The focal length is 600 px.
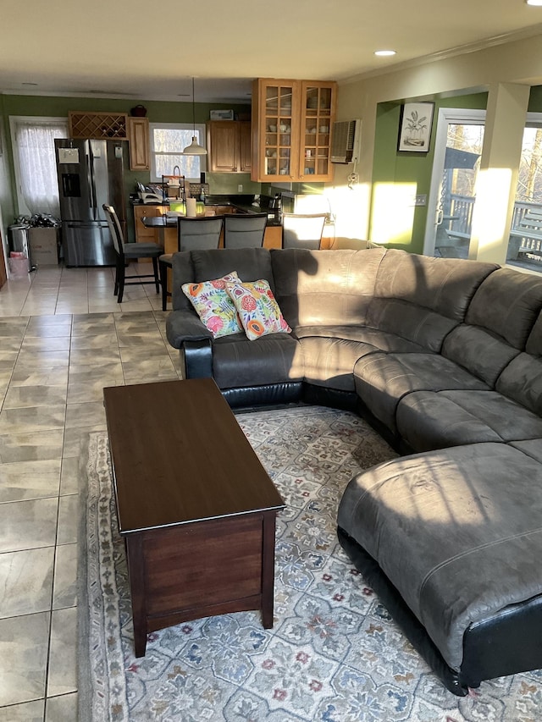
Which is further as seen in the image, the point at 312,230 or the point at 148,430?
the point at 312,230

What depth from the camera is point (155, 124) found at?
31.0 feet

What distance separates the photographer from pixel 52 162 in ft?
30.5

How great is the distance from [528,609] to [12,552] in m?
2.03

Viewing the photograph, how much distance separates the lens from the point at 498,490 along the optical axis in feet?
7.25

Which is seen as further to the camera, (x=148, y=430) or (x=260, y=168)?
(x=260, y=168)

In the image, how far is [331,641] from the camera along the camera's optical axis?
2135 mm

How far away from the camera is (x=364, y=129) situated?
612 cm

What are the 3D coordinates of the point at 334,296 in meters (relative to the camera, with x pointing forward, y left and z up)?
(4.38, -0.47, 0.47)

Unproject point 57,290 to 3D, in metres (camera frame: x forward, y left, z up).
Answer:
(7.33, 2.63, 0.86)

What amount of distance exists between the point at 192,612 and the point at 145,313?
4.60 m

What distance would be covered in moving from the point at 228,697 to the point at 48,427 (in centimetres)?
229

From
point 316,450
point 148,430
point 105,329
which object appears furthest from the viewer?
point 105,329

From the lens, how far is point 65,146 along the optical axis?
8.30 meters

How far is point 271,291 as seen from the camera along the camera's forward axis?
14.3ft

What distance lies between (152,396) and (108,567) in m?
0.83

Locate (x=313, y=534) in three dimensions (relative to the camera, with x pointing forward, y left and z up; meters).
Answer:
(2.71, -0.19, -0.79)

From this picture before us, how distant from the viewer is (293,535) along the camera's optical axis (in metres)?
2.71

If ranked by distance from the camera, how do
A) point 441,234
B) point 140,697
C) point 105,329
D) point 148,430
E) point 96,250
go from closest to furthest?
point 140,697 < point 148,430 < point 105,329 < point 441,234 < point 96,250

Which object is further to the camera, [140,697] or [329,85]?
[329,85]

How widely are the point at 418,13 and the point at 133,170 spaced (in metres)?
6.78

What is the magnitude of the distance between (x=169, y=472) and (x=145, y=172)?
324 inches

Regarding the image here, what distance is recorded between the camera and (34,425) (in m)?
3.74
